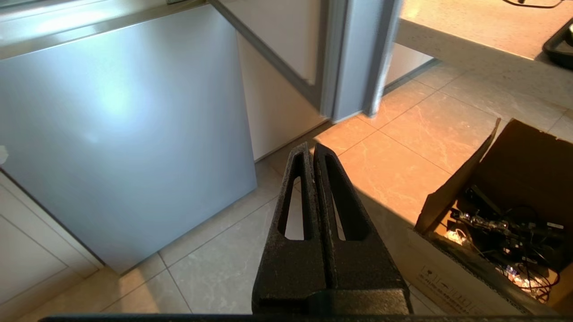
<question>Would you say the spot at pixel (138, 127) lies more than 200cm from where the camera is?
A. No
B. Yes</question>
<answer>A.</answer>
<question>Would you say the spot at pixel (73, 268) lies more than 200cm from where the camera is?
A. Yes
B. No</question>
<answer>B.</answer>
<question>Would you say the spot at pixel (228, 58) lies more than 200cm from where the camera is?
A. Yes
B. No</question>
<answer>B.</answer>
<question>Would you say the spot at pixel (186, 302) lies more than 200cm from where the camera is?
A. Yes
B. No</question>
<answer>B.</answer>
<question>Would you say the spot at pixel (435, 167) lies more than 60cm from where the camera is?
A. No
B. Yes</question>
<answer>B.</answer>
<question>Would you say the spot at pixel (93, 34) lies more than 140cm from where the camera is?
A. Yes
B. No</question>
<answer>B.</answer>
